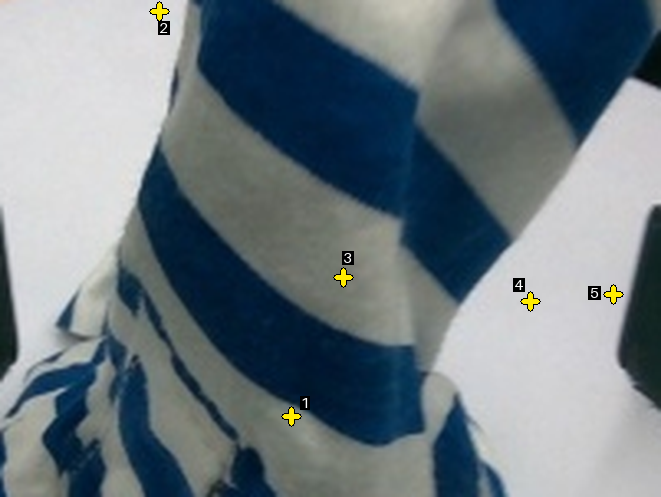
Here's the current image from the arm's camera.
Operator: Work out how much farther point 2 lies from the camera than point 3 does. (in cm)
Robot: 33.2
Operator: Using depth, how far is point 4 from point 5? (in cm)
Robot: 3.7
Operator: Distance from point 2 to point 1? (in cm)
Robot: 37.0
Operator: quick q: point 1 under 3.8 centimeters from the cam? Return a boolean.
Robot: false
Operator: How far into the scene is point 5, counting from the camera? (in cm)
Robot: 29.3
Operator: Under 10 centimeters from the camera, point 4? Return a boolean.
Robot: false
